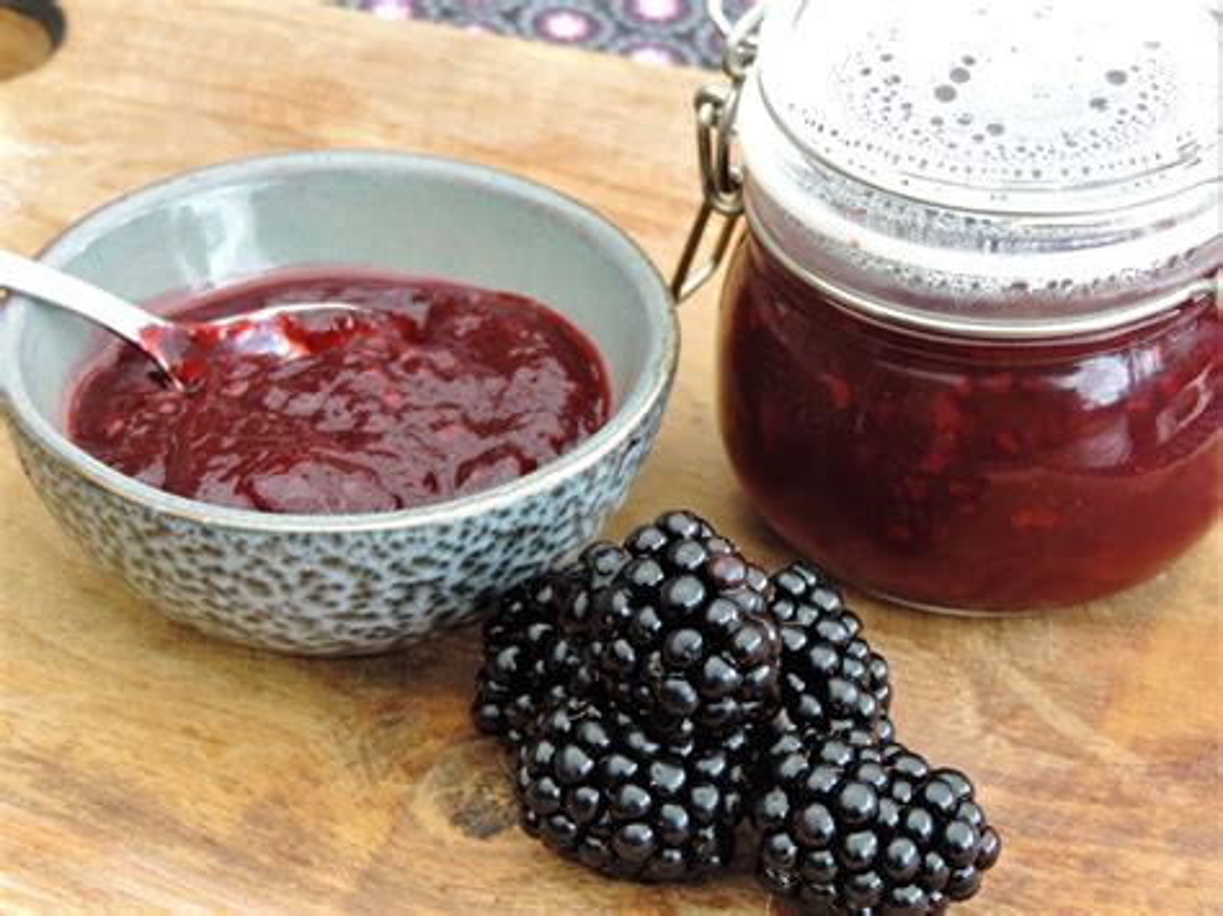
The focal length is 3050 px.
Prompt: I'm wondering how far the blackberry at pixel (628,793) is from the spot at (1002,130).
Response: 4.2 inches

Prompt: Would the spot at (1002,130) be farther from the viewpoint than the spot at (432,83)? (yes/no)
Response: No

Prompt: Calculate the distance from the spot at (341,403) to the spot at (432,83).
Response: 6.1 inches

Prompt: How far from the camera would you say the blackberry at pixel (628,793) is?
Response: 16.0 inches

